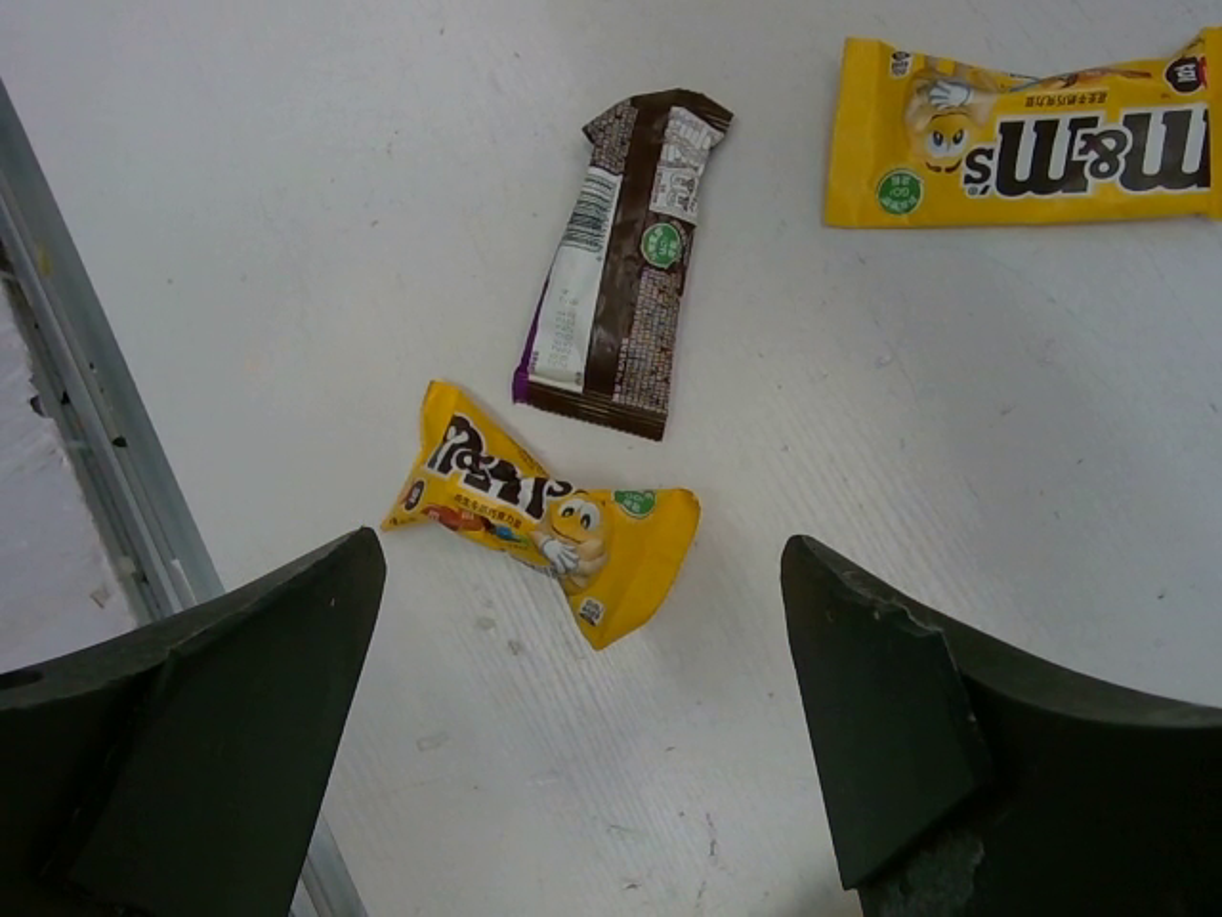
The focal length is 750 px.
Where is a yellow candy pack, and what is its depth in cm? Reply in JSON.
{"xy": [613, 545], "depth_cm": 25.3}
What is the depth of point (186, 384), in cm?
33.4
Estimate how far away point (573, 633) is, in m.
0.294
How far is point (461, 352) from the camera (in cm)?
31.1
